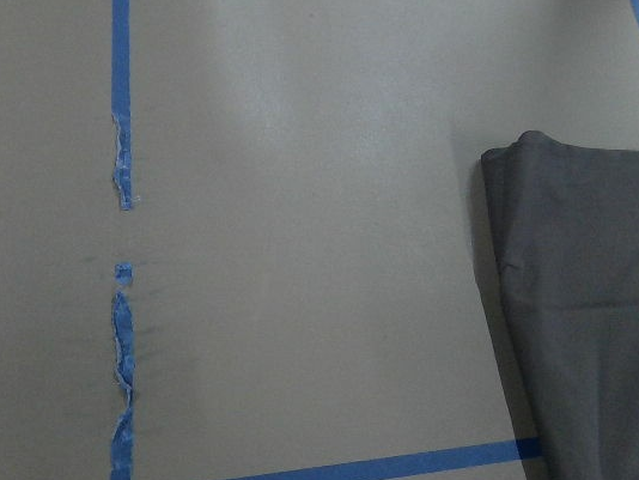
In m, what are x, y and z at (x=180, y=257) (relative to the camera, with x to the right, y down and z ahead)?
(-0.073, 0.009, 0.293)

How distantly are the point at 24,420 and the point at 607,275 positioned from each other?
1.084 feet

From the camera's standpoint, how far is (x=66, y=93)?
31.5cm

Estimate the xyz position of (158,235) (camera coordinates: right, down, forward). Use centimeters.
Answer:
(-8.5, -0.2, 29.5)

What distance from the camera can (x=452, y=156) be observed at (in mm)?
358

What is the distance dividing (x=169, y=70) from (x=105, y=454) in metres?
0.217

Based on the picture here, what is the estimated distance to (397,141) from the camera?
35.2 cm

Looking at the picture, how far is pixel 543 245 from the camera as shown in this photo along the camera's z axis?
0.342 m

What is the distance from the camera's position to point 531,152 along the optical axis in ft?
1.192

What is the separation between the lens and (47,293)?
27.1cm

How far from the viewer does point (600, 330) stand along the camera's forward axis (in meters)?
0.327

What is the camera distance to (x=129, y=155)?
0.309 m

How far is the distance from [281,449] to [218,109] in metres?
0.195

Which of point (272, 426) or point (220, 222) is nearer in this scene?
point (272, 426)

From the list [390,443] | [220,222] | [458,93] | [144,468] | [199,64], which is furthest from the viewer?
[458,93]

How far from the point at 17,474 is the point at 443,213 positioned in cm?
25.8

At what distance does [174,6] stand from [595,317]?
32.2 centimetres

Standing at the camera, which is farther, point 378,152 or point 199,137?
point 378,152

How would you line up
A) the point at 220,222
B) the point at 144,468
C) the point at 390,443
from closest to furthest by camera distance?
the point at 144,468
the point at 390,443
the point at 220,222

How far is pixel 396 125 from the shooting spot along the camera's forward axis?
358 millimetres

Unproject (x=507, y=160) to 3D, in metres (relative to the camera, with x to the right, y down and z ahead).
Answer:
(0.120, -0.050, 0.356)

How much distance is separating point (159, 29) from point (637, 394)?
357mm
